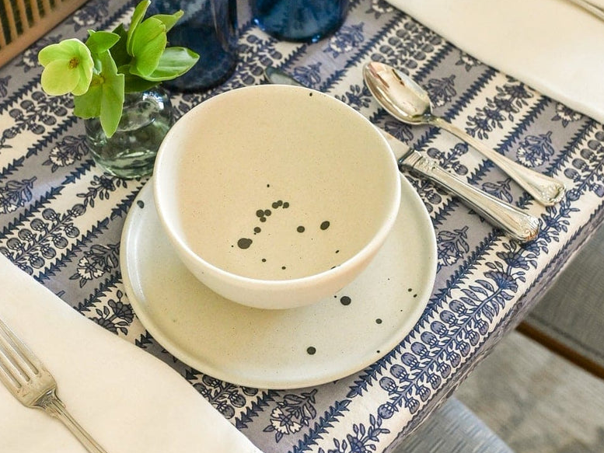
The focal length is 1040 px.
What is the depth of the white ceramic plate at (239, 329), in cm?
73.8
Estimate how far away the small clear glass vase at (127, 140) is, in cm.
83.1
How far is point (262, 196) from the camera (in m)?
0.78
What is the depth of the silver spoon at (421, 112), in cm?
86.8
